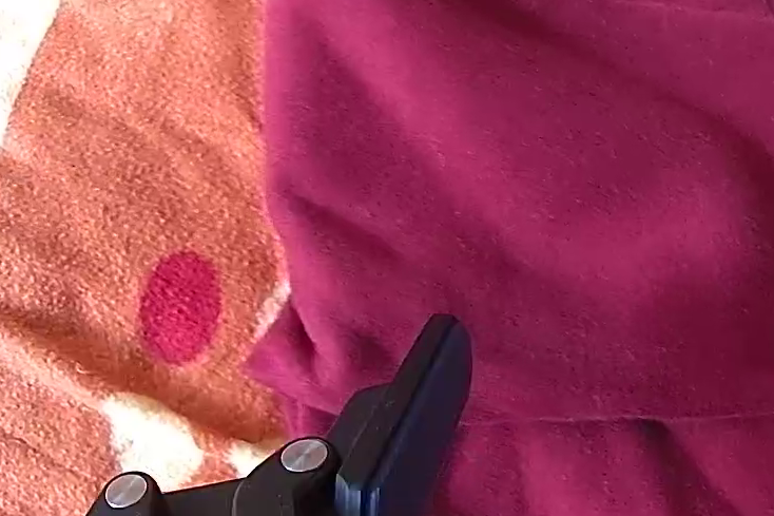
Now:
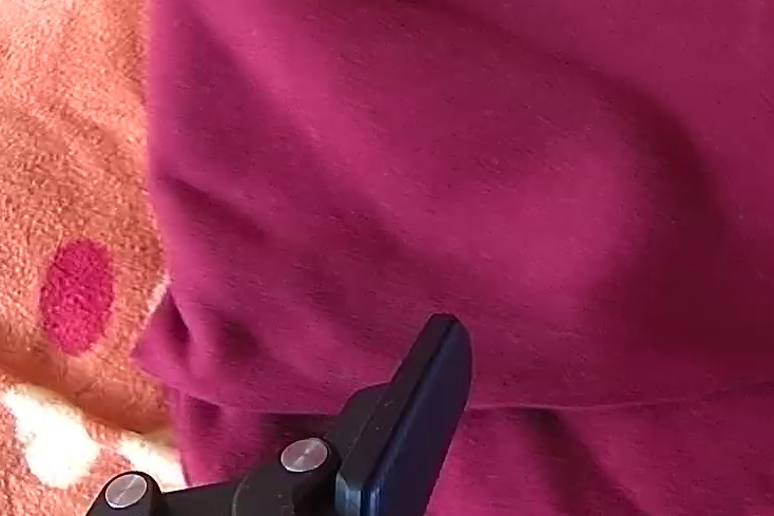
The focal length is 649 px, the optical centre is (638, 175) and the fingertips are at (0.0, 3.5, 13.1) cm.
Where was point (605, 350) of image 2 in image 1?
[707, 366]
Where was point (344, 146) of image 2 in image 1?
[469, 171]
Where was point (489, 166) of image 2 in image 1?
[608, 194]
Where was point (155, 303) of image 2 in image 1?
[269, 316]
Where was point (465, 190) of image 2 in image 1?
[584, 216]
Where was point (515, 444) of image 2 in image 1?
[627, 453]
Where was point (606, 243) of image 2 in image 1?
[713, 268]
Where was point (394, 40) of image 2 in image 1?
[515, 71]
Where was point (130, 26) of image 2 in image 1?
[236, 44]
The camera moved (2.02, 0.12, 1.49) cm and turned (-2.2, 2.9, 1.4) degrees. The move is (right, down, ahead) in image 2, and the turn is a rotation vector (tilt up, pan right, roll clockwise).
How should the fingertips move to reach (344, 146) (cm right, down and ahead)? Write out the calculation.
In image 1: (469, 171)
Lens distortion: too large to triangulate
Depth ≈ 14.6 cm
Right of the camera ≈ -7.1 cm
Down from the camera ≈ -0.7 cm
From the fingertips = (right, down, depth) - fingertips = (-7.1, -0.7, 14.6) - (0.0, 3.5, 13.1) = (-7.1, -4.2, 1.5) cm
Between the fingers? no
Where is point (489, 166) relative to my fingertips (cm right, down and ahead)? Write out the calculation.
In image 1: (608, 194)
Lens distortion: small
With the camera's turn undone = (608, 194) rotated by (2.2, -2.9, -1.4) degrees = (575, 170)
Parallax in x = 575 - 489 = 86 px
Pixels from centre = 575 - 638 = -63 px
Depth = (focal length × move right - pixels from centre × move ahead) / parallax = (649 × 2.02 - (-63) × 1.49) / 86 = (1310.98 - (-93.87)) / 86 = 1404.85 / 86 = 16.3 cm
Right of the camera = (x - centre x) × depth / focal length = (489 - 638) × 16.3 / 649 = -3.7 cm
Down from the camera = (y - centre y) × depth / focal length = (166 - 175) × 16.3 / 649 = -0.2 cm
From the fingertips = (right, down, depth) - fingertips = (-3.7, -0.2, 16.3) - (0.0, 3.5, 13.1) = (-3.7, -3.7, 3.2) cm
Between the fingers? no
